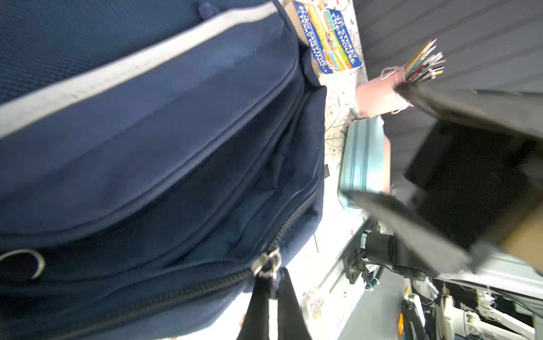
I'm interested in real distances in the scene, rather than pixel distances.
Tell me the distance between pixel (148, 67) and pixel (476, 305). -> about 159.8 centimeters
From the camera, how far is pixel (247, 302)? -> about 23.8 centimeters
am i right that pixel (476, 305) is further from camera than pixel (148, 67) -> yes
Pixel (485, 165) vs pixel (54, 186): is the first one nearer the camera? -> no
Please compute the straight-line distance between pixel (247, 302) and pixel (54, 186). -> about 23.2 centimeters
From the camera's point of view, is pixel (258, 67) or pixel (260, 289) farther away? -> pixel (258, 67)
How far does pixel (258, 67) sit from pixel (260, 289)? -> about 12.2 centimeters
